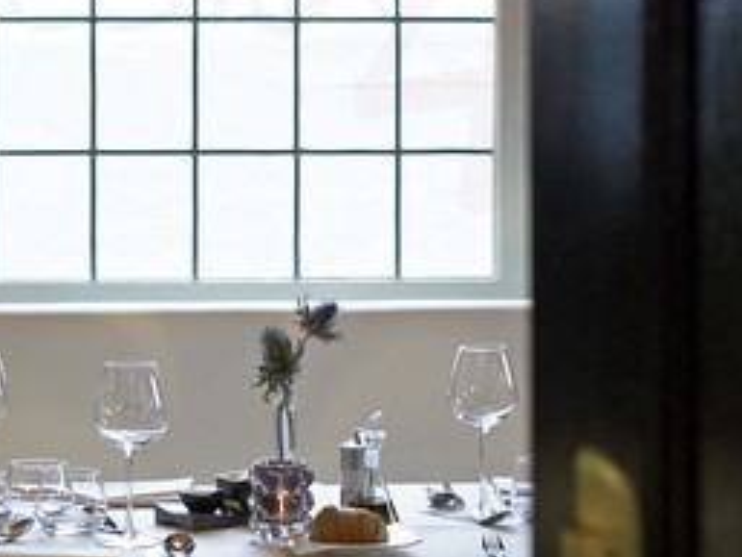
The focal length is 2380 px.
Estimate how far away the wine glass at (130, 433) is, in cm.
347.5
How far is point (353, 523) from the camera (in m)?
3.299
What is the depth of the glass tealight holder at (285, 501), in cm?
343.0
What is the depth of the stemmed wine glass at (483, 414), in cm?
358.4
